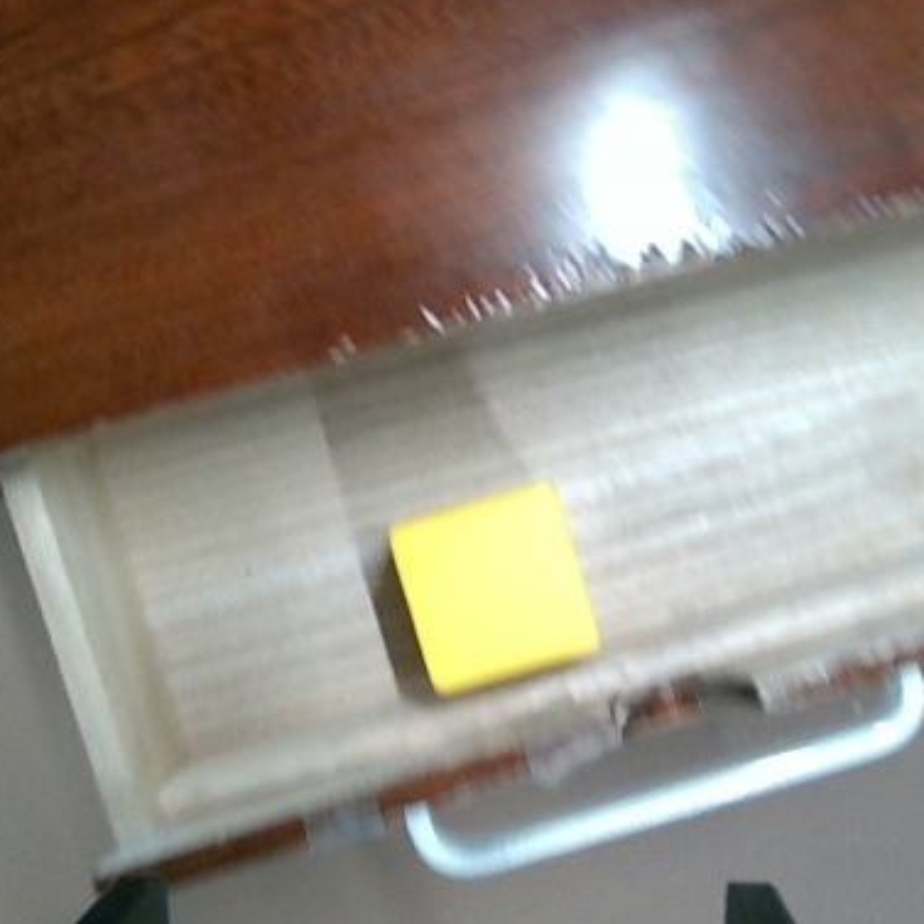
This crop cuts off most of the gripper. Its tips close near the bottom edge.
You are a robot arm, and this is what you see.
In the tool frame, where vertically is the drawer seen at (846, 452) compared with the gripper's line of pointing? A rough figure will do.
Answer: Up 78 mm
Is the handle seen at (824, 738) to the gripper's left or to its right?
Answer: Right
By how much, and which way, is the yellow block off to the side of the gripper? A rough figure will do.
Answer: Right 4 mm
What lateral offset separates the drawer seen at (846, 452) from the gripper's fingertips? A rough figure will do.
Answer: Right 124 mm
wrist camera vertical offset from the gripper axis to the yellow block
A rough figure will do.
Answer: Up 45 mm
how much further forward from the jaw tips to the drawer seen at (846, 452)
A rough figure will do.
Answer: 166 mm
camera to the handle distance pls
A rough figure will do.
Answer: 298 mm
